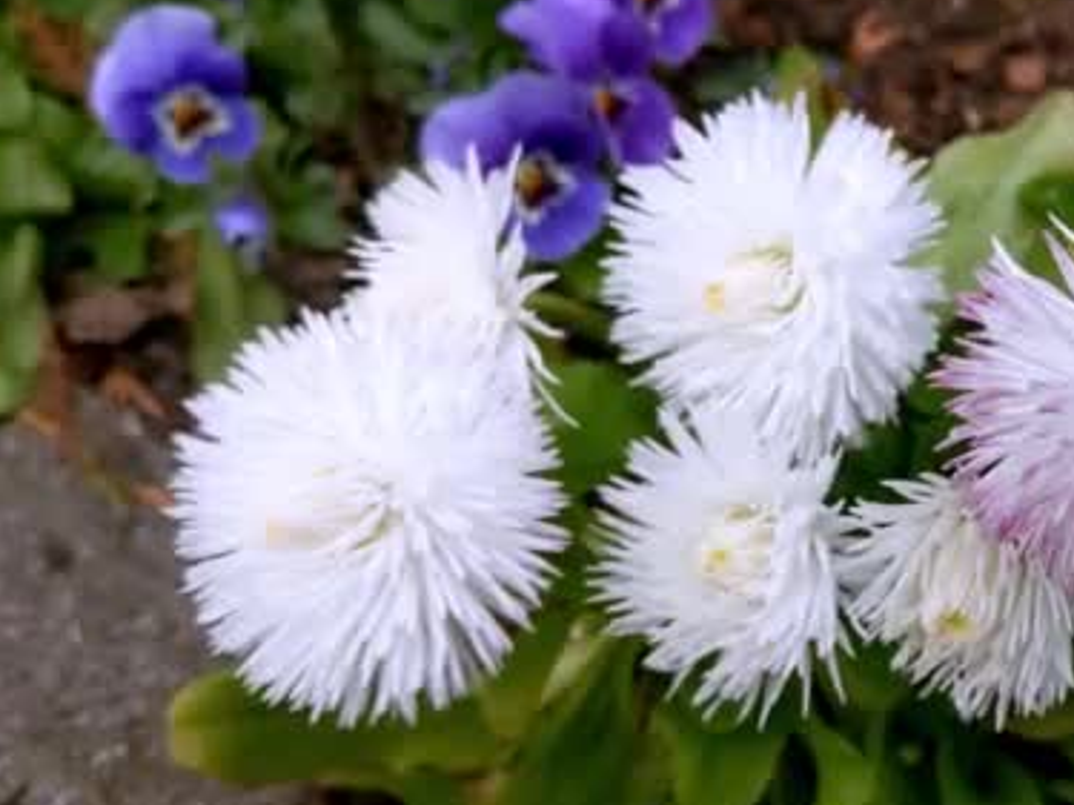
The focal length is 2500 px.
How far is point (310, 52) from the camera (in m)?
0.468
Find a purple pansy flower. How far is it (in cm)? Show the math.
Position in the image: (539, 153)
Edge pixels: (473, 95), (600, 227)
Apparent span = sqrt((600 - 473)**2 + (227 - 95)**2) = 183 px
Real span ~ 3.1 cm
Distance from the camera = focal length * real span / apparent span = 2500 * 3.1 / 183 = 42.3 cm
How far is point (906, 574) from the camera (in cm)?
31.3
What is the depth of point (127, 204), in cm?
47.1
